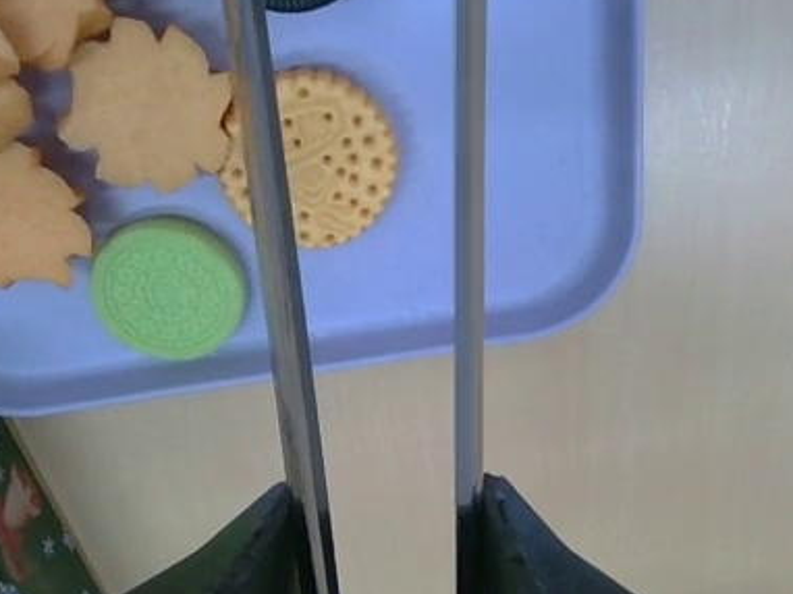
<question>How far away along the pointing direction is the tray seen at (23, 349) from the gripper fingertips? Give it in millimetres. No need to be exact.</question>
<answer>90</answer>
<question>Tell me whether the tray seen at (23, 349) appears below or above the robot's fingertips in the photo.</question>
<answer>above</answer>
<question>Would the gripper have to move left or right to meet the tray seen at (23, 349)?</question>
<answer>left</answer>
